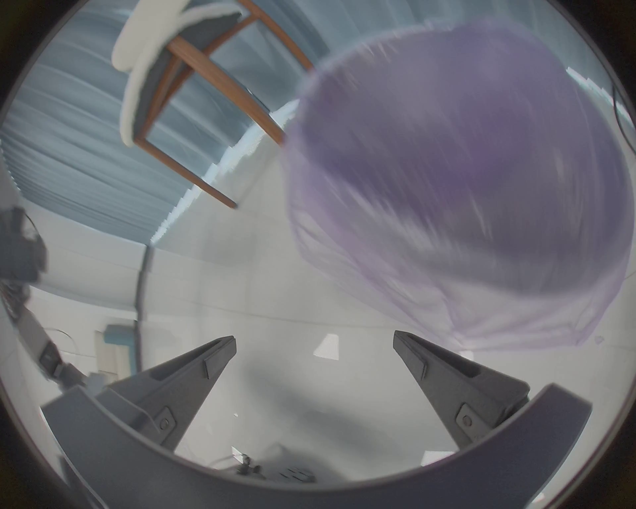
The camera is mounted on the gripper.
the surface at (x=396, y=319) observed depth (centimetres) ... 24
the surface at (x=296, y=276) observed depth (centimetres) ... 37
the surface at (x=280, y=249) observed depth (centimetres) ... 41
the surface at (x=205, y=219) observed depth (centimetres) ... 77
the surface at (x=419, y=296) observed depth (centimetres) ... 23
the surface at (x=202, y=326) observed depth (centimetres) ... 57
